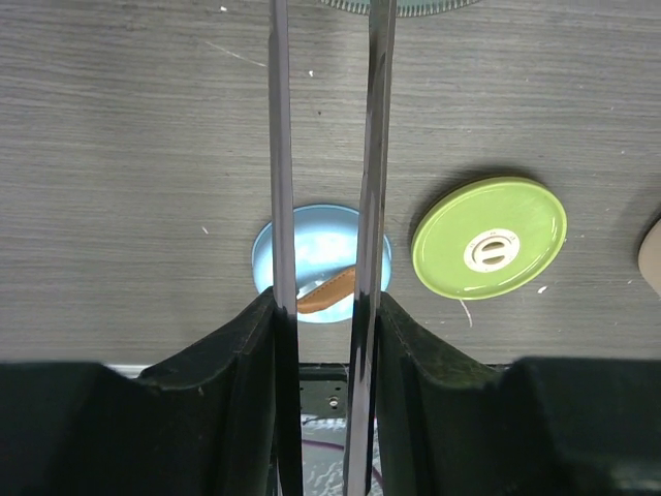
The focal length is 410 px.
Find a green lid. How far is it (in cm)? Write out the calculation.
Position in the image: (494, 233)
Endpoints: (416, 274), (558, 202)
Apparent span = sqrt((558 - 416)^2 + (274 - 202)^2) = 159 px
True span ≈ 11.2 cm
Depth = focal length * true span / apparent span = 410 * 11.2 / 159 = 28.9 cm
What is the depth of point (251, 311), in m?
0.116
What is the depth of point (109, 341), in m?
0.381
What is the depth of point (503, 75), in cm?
23.9
